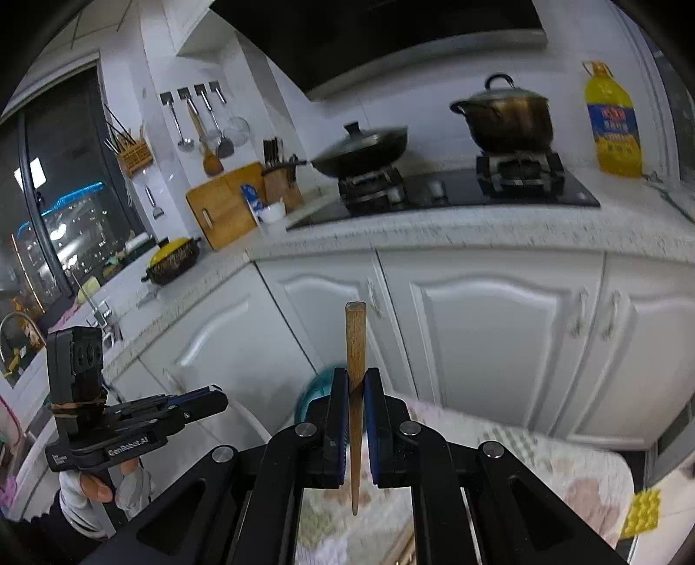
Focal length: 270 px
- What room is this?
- It is a kitchen with a stove and cabinets.
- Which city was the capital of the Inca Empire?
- Cusco was the capital of the Inca Empire.
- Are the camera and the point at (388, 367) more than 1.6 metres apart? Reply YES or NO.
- NO
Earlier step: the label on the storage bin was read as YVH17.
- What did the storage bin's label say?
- YVH17
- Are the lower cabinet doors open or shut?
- The lower cabinet doors are shut.
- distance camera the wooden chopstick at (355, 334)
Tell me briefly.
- Around 0.120 metres.
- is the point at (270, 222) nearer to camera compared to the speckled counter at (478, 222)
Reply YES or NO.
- NO
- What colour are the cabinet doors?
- White
